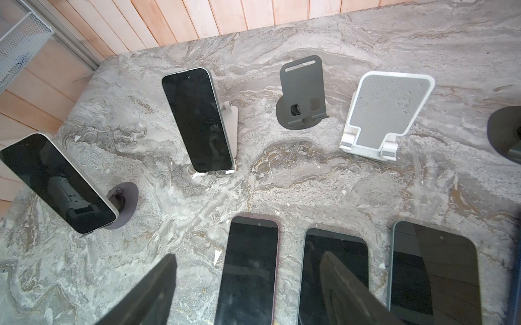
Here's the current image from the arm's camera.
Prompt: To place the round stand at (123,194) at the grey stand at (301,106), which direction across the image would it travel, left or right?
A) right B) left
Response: A

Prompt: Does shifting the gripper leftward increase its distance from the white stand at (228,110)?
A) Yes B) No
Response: B

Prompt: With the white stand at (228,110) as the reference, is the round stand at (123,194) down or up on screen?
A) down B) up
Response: A

